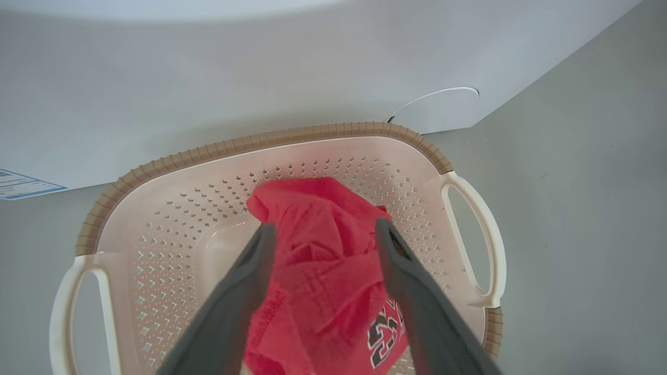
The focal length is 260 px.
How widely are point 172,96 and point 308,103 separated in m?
0.095

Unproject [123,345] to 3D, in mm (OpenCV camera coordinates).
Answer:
(-149, 118, 176)

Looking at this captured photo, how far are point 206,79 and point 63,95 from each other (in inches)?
3.02

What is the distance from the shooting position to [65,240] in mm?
269

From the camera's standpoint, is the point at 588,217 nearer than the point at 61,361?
No

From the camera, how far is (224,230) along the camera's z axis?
290 mm

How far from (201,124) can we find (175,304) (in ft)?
0.565

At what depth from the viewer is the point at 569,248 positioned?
13.85 inches

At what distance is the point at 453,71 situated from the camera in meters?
0.213

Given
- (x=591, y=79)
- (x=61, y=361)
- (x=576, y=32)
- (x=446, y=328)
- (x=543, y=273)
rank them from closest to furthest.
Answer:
(x=446, y=328) < (x=61, y=361) < (x=576, y=32) < (x=543, y=273) < (x=591, y=79)

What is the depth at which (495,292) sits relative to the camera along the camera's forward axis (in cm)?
17.8

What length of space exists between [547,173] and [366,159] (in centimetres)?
32.1

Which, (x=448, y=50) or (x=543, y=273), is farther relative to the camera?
(x=543, y=273)

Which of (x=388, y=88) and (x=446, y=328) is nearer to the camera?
(x=446, y=328)

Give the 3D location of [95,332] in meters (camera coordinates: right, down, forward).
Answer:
(-0.246, 0.158, 0.254)

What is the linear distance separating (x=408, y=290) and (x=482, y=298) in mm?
160

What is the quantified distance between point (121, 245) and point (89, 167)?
3.68 inches

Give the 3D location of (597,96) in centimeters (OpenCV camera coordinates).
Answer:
(47.1, -15.0, 43.3)

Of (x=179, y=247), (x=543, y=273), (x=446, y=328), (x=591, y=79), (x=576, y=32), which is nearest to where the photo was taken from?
(x=446, y=328)

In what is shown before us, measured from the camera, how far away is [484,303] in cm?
18.6

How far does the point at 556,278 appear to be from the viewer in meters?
0.338

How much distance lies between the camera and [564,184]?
14.81 inches

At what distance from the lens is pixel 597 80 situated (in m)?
0.443
